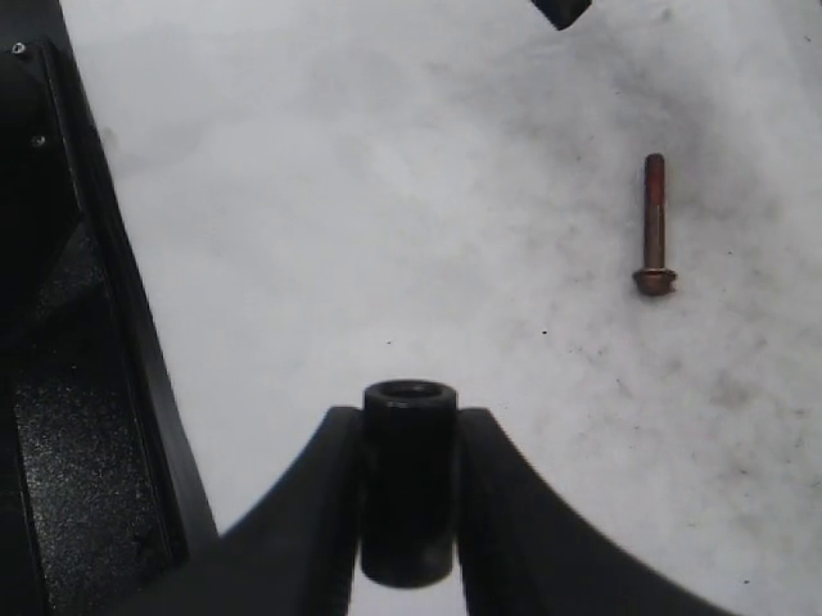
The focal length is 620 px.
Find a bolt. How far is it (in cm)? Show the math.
Position in the image: (654, 225)
Edge pixels: (655, 153), (655, 297)
Size in the image = 297 - 153 = 144 px
Physical size ~ 7.9 cm
Distance from the camera = focal length * physical size / size in the image = 620 * 7.9 / 144 = 34.0 cm
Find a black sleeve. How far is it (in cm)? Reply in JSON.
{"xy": [409, 481], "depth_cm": 10.5}
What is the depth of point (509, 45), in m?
0.373
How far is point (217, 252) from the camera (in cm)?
35.6
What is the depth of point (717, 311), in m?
0.316
